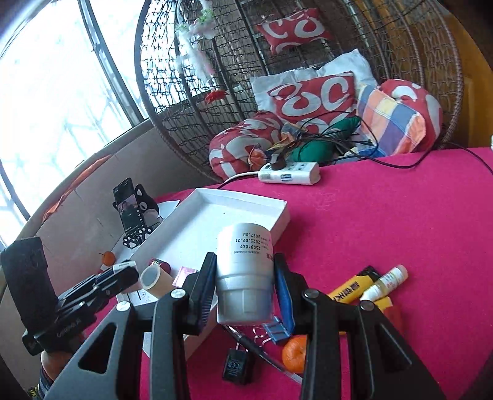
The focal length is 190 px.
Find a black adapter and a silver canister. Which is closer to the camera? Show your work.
Black adapter: pixel (236, 365), depth ≈ 15.2 cm
Silver canister: pixel (245, 277), depth ≈ 9.6 cm
Compare the depths: 9.6 < 15.2
Closer: silver canister
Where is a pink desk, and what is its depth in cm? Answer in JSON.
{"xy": [385, 215], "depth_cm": 22.5}
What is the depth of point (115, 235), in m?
0.530
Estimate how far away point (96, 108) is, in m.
0.605
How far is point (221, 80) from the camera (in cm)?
73.4
